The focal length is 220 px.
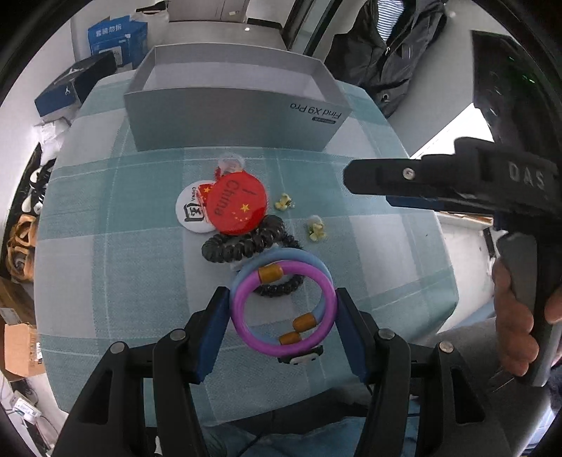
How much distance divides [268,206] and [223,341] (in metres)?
0.105

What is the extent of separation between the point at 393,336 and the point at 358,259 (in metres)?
0.111

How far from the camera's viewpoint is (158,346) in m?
0.065

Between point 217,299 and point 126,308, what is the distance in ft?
0.243

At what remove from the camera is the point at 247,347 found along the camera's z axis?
0.424 ft

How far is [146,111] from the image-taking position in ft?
0.370

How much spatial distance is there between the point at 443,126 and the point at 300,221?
1.391ft

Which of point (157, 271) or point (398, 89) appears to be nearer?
point (157, 271)

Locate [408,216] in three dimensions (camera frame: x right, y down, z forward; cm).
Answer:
(14.7, -2.7, 21.8)

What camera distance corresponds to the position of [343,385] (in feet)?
0.448

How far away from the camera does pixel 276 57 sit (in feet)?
0.556

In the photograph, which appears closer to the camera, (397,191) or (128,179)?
(397,191)

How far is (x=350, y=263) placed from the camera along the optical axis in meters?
0.175

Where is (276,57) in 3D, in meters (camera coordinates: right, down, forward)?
(-0.005, -0.193, 0.169)

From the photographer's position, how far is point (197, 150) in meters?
0.165

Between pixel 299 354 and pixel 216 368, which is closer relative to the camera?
pixel 299 354

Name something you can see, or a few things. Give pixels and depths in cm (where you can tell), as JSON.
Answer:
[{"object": "red round badge", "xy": [236, 203], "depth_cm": 13.5}, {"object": "light blue bangle", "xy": [280, 255]}, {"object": "purple bangle", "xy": [283, 305]}, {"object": "teal checked tablecloth", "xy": [379, 253], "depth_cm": 18.8}, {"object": "open grey phone box", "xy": [235, 116], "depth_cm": 14.4}, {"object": "white round badge", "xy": [191, 211], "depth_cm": 14.3}]

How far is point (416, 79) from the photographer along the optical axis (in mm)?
340
